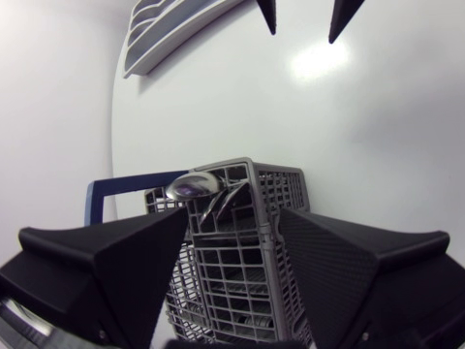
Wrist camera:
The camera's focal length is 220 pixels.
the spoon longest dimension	4.1 centimeters
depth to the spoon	15.5 centimeters
